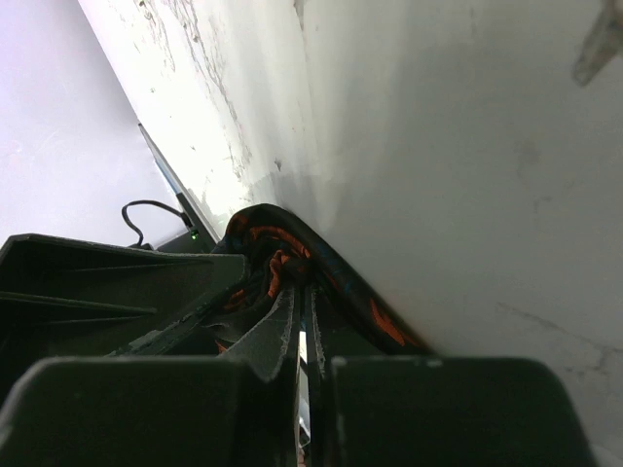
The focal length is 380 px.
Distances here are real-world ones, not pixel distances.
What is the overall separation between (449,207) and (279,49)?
0.054 m

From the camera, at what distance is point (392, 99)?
6.2cm

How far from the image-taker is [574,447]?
0.098 ft

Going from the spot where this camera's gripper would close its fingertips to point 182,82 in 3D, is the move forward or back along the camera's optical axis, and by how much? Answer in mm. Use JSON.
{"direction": "forward", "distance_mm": 45}

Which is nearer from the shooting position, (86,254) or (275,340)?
(275,340)

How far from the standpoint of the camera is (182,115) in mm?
244

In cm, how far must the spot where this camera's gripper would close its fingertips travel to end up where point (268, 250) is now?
2.0

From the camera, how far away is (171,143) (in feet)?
1.211

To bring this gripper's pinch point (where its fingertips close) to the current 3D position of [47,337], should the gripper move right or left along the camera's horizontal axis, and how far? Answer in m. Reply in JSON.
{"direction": "left", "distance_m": 0.082}

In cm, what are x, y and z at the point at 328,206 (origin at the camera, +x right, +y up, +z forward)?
(0.5, 0.8, 10.9)

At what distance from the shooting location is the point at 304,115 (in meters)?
0.093

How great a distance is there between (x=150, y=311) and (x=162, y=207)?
73.8 cm

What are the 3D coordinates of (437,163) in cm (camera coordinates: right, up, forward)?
(2.0, 1.1, 6.1)

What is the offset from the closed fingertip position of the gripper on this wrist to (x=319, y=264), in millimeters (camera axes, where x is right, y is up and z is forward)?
(5, 11, -22)

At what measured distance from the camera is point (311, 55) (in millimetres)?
77

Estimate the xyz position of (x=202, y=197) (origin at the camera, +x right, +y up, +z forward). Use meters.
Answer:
(-0.102, 0.036, 0.363)

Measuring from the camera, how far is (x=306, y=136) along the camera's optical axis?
3.88 inches

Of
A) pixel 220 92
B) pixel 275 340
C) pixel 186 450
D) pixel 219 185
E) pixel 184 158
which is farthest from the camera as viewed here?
pixel 184 158

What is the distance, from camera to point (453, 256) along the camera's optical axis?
0.069m

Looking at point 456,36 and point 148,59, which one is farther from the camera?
point 148,59

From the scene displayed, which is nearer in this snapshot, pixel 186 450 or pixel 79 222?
pixel 186 450

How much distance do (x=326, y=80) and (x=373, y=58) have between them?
0.056ft

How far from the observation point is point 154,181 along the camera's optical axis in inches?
31.03

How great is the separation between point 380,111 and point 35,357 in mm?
123

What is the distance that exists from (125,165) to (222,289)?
2.300 feet

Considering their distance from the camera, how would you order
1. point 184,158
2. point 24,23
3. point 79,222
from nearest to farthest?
point 184,158 → point 24,23 → point 79,222

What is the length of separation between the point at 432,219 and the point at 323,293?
0.062 m
